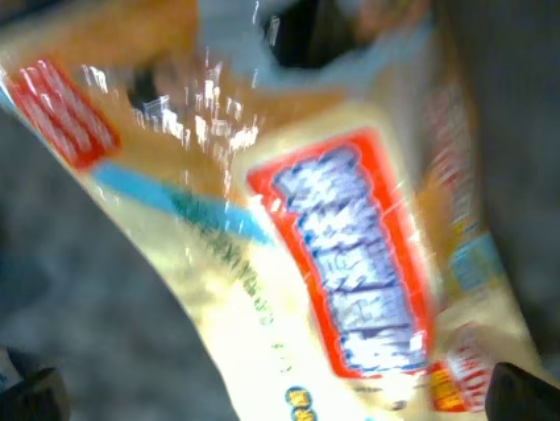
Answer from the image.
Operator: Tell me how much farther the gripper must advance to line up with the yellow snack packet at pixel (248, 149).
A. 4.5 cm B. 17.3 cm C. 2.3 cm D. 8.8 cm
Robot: D
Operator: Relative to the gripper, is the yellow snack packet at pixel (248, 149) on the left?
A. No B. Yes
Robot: B
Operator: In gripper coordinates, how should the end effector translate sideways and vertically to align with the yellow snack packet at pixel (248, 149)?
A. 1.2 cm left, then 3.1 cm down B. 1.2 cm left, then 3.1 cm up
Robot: B
